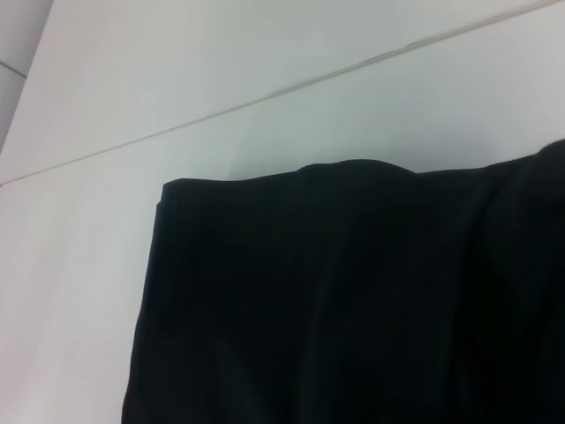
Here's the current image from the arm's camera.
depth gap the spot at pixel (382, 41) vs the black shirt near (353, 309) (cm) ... 12.2
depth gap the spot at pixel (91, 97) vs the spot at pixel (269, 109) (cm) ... 20.8
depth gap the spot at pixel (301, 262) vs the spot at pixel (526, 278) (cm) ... 6.2
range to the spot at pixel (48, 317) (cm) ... 48.1
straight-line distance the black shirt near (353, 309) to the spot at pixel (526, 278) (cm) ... 6.7
